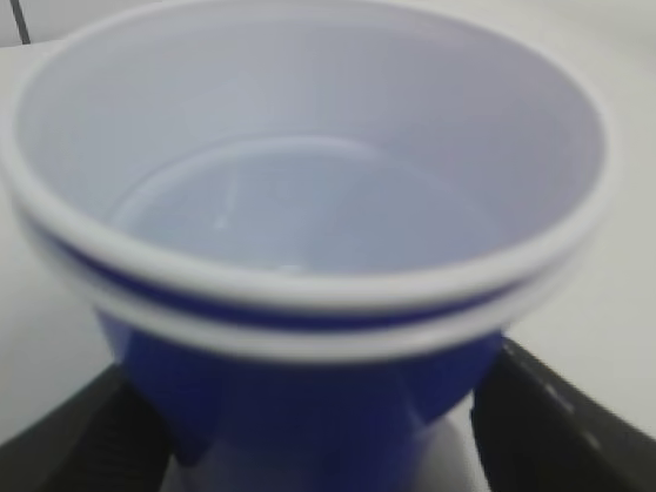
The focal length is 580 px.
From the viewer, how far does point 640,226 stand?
168 millimetres

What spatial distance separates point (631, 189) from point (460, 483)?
0.115 m

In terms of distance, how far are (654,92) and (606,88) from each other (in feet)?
0.061

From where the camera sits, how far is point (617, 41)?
0.268m

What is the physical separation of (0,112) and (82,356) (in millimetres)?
112

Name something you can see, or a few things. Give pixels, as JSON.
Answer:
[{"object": "cup", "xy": [302, 260]}]

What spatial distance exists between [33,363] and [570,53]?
9.47 inches

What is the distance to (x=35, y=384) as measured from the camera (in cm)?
12.1

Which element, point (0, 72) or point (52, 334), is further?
point (0, 72)

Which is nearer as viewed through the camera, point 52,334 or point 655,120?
point 52,334

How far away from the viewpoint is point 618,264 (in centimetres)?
15.6

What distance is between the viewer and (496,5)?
29.4 centimetres

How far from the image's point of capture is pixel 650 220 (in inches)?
6.72

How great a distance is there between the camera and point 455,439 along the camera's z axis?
0.120 m

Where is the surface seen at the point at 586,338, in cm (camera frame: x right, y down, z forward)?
(5.9, 2.1, 13.7)

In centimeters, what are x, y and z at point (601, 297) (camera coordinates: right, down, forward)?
(6.8, 1.3, 14.7)

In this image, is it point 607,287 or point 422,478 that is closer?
point 422,478

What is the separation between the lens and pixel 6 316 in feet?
0.439
